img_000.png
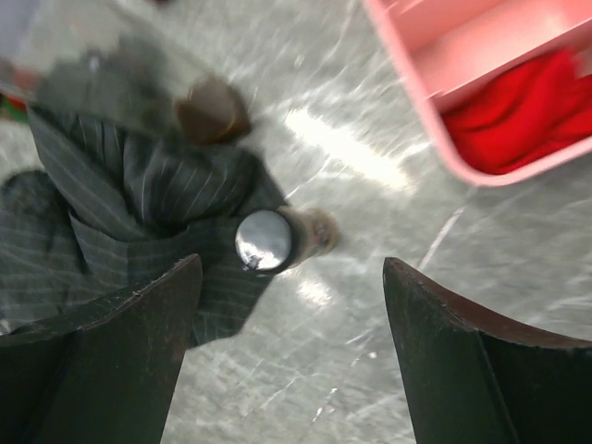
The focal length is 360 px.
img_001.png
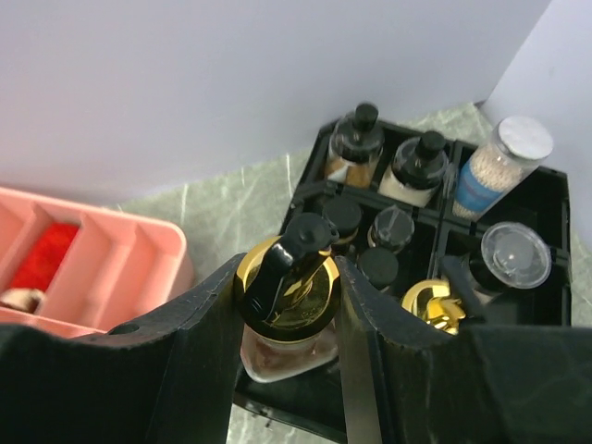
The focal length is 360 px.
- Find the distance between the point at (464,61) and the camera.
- It's roughly 509 mm from the lens.
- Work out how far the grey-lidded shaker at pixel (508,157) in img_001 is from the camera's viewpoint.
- Its depth is about 364 mm.
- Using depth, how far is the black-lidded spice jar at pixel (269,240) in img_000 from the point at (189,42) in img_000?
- roughly 249 mm
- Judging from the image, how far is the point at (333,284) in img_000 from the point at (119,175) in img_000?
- Best guess: 193 mm.
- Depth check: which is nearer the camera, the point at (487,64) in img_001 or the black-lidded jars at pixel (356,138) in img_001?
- The black-lidded jars at pixel (356,138) in img_001, I think.
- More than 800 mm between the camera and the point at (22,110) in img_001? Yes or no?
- No
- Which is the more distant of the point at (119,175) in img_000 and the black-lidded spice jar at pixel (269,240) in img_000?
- The point at (119,175) in img_000 sits farther back.
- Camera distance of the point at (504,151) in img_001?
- Somewhere near 362 mm.
